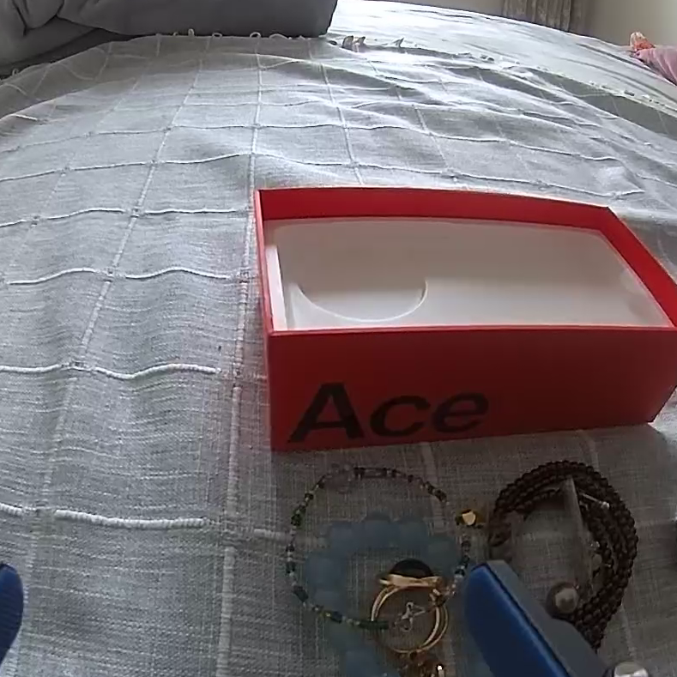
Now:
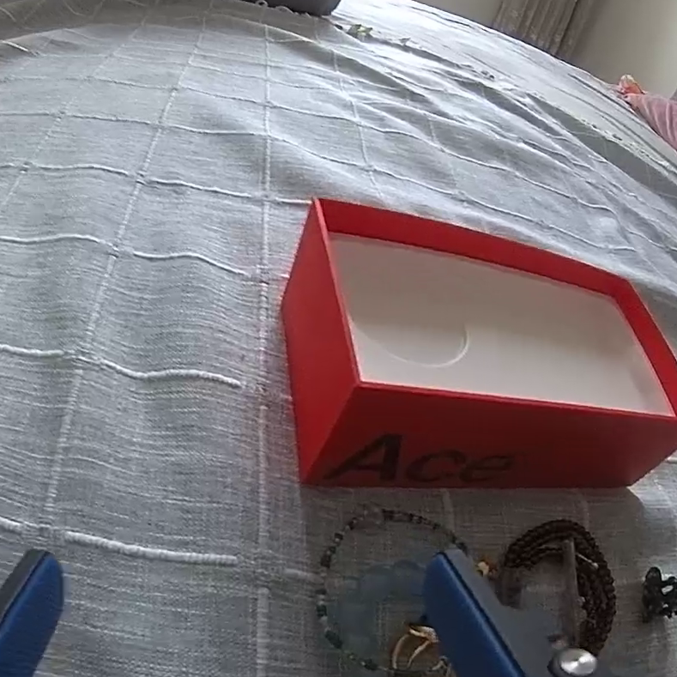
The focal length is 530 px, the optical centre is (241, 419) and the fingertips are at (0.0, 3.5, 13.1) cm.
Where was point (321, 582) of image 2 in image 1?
[290, 540]
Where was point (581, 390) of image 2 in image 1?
[555, 317]
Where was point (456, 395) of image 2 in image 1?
[389, 330]
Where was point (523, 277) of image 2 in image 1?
[491, 225]
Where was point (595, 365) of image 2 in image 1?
[582, 297]
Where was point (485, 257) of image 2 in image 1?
[446, 214]
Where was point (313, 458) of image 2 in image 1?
[270, 422]
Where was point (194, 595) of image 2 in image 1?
[164, 557]
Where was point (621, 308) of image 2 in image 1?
[607, 238]
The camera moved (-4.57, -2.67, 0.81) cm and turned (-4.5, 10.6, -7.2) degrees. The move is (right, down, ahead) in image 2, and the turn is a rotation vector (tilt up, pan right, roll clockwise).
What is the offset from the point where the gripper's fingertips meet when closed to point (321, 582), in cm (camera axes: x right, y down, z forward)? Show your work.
In image 1: (290, 540)
Lens distortion: small
Without the rotation = (290, 540) rotated by (4.5, -10.6, 7.2) degrees = (179, 496)
Disparity in x = 179 − 321 = -142 px
Pixels from centre = 179 − 241 = -62 px
Depth = (focal length × move right − pixels from centre × move ahead) ÷ disparity = (530 × (-4.57) − (-62) × 0.81) ÷ (-142) = (-2422.1 − (-50.22)) ÷ (-142) = -2371.88 ÷ (-142) = 16.7 cm
Right of the camera ≈ 2.6 cm
Down from the camera ≈ 5.4 cm
Offset = (right, down, depth) − fingertips = (2.6, 5.4, 16.7) − (0.0, 3.5, 13.1) = (2.6, 1.9, 3.6) cm
Between the fingers? no
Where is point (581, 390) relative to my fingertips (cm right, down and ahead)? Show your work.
In image 1: (555, 317)
Lens distortion: too large to triangulate
Depth ≈ 18.2 cm
Right of the camera ≈ 13.8 cm
Down from the camera ≈ -1.1 cm
Offset = (right, down, depth) − fingertips = (13.8, -1.1, 18.2) − (0.0, 3.5, 13.1) = (13.8, -4.6, 5.1) cm
Between the fingers? no
